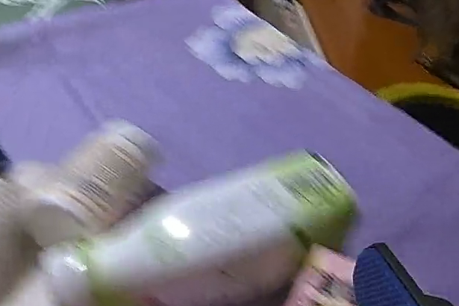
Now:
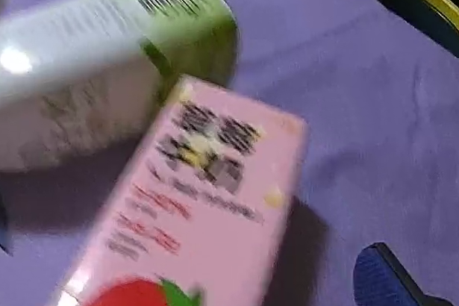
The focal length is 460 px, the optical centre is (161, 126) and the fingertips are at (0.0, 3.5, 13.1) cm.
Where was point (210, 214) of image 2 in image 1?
out of view
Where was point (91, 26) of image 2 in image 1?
[251, 210]
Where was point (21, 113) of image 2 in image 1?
[199, 278]
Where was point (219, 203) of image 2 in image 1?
out of view
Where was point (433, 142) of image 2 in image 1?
out of view
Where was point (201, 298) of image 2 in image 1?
out of view
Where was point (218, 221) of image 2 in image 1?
out of view
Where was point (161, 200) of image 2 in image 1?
out of view
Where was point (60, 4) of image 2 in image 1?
[222, 184]
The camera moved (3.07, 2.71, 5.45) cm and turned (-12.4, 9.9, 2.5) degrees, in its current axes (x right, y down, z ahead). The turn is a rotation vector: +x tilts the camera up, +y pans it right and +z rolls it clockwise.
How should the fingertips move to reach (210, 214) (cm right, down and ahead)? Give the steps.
Match in image 1: out of view, so can't triangulate
Depth by eye ≈ 12.8 cm
Right of the camera = (x − centre x) × depth ÷ focal length = (210 − 161) × 12.8 ÷ 460 = 1.4 cm
Down from the camera = (y − centre y) × depth ÷ focal length = (214 − 126) × 12.8 ÷ 460 = 2.4 cm
Offset = (right, down, depth) − fingertips = (1.4, 2.4, 12.8) − (0.0, 3.5, 13.1) = (1.4, -1.1, -0.3) cm
Would closing now pinch that exact spot? maybe
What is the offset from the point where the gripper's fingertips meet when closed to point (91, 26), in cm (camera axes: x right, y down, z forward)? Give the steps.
Match in image 1: (251, 210)
Lens distortion: small
With the camera's turn undone = (251, 210) rotated by (12.4, -9.9, -2.5) degrees = (171, 107)
Shift in y = 107 − 26 = 81 px
Pixels from centre = 107 − 126 = -19 px
Depth = (focal length × move down − pixels from centre × move ahead) ÷ shift = (460 × 2.71 − (-19) × 5.45) ÷ 81 = (1246.6 − (-103.55)) ÷ 81 = 1350.15 ÷ 81 = 16.7 cm
Right of the camera = (x − centre x) × depth ÷ focal length = (91 − 161) × 16.7 ÷ 460 = -2.5 cm
Down from the camera = (y − centre y) × depth ÷ focal length = (26 − 126) × 16.7 ÷ 460 = -3.6 cm
Offset = (right, down, depth) − fingertips = (-2.5, -3.6, 16.7) − (0.0, 3.5, 13.1) = (-2.5, -7.1, 3.6) cm
Would closing now pinch that exact spot? no
